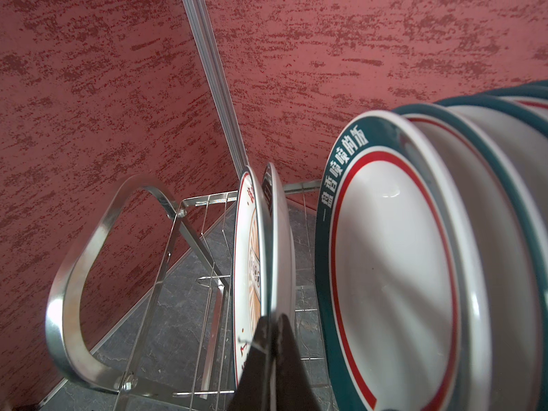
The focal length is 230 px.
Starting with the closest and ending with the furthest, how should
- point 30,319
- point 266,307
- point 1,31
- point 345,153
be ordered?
point 266,307 < point 345,153 < point 1,31 < point 30,319

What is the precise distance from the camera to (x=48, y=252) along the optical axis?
16.81 inches

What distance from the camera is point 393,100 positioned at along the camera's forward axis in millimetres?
373

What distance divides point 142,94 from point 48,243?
1.047ft

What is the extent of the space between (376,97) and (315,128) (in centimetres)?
14.5

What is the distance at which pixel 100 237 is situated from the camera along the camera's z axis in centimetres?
16.7

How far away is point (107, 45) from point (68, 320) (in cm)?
44.8

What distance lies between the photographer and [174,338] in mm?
508

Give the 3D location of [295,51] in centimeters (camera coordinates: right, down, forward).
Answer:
(4.0, -26.6, 42.1)

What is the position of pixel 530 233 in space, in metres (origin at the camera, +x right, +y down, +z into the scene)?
(0.080, 0.008, 0.074)

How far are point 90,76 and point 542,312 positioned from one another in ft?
1.850

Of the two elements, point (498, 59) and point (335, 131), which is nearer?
point (498, 59)

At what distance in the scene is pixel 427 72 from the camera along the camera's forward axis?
1.060ft

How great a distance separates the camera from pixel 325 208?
0.801 feet

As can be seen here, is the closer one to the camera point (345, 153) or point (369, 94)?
point (345, 153)

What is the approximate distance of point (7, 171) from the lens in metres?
0.348

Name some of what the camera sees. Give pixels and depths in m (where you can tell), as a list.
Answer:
- sunburst plate [248,249]: 0.212 m
- teal-rimmed plate [388,266]

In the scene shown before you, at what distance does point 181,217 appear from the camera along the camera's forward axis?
28.7 cm
